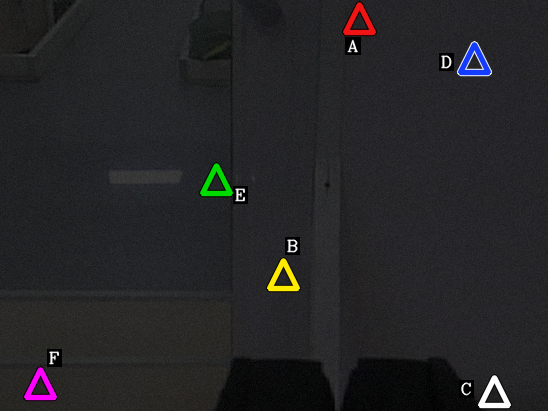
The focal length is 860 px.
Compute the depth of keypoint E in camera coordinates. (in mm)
1120 mm

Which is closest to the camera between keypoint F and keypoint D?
keypoint D

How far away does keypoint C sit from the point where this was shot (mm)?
1228 mm

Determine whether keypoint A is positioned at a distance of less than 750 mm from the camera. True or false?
false

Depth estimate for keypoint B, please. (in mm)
1149 mm

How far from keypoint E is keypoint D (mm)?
362 mm

